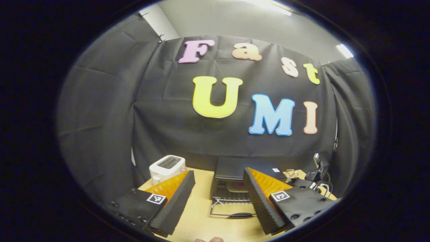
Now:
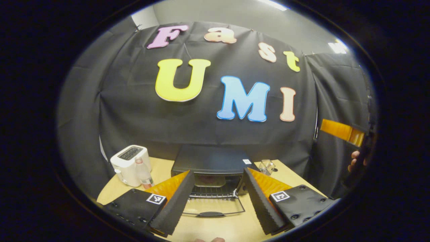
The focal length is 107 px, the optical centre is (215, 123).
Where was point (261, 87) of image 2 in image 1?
[287, 103]
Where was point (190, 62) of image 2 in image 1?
[223, 80]
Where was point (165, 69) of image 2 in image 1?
[201, 86]
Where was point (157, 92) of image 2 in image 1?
[194, 108]
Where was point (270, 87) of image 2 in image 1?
[295, 102]
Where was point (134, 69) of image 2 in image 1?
[168, 84]
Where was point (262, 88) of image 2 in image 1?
[288, 104]
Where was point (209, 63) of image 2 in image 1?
[241, 81]
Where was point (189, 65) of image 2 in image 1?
[223, 83]
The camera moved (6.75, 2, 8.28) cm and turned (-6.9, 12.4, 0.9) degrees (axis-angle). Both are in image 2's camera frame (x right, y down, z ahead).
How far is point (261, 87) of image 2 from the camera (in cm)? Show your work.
Match in image 1: (287, 103)
Lens distortion: too large to triangulate
Depth by eye ≈ 68.5 cm
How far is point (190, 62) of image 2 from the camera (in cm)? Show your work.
Match in image 1: (223, 80)
Lens distortion: too large to triangulate
Depth by eye ≈ 60.5 cm
